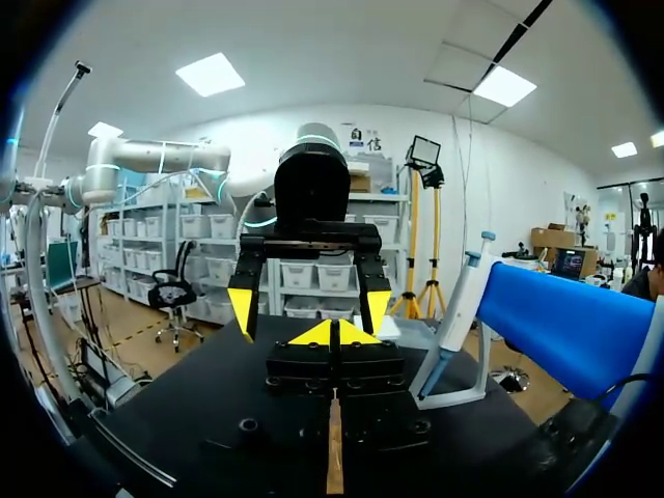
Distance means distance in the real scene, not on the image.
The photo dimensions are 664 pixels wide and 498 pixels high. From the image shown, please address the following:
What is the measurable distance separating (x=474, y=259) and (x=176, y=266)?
226.8cm

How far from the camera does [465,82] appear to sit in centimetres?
150.8

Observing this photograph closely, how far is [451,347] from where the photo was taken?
0.21m

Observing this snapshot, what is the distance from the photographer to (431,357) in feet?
0.90

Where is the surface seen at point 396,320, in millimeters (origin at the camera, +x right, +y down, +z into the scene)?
(174, 224, 587)

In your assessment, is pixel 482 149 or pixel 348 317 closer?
pixel 348 317

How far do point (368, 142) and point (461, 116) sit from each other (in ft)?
4.60

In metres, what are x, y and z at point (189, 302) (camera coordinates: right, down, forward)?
(-1.282, 0.526, 1.548)

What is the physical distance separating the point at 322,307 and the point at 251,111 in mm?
2574

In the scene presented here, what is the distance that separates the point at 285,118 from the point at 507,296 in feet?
9.17

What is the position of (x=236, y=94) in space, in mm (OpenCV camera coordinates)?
(-1187, -1744, 1964)

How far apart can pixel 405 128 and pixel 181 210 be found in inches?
113.30

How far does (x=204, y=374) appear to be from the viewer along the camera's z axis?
1.098 ft

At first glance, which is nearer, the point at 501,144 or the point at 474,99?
the point at 474,99

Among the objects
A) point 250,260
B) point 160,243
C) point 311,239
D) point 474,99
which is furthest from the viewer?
point 160,243

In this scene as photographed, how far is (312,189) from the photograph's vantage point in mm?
186

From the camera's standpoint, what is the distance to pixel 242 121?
2.37m

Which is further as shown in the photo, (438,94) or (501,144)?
(501,144)

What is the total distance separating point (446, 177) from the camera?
226.5 centimetres

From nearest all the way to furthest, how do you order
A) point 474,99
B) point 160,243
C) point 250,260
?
point 250,260 → point 474,99 → point 160,243

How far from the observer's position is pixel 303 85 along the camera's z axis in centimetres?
194.7

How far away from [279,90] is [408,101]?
151.2cm

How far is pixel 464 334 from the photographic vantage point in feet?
0.67
